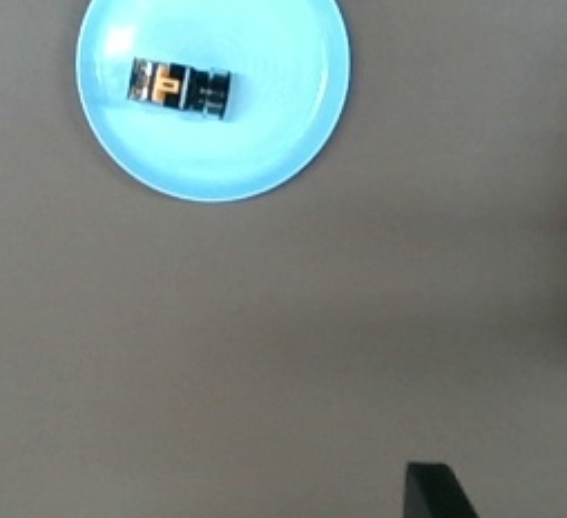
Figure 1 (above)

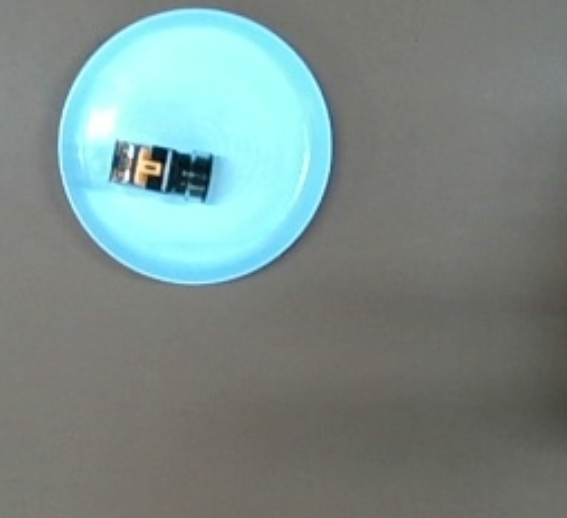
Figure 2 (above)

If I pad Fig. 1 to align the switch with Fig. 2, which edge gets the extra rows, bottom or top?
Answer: top
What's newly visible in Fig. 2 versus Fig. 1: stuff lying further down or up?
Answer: up
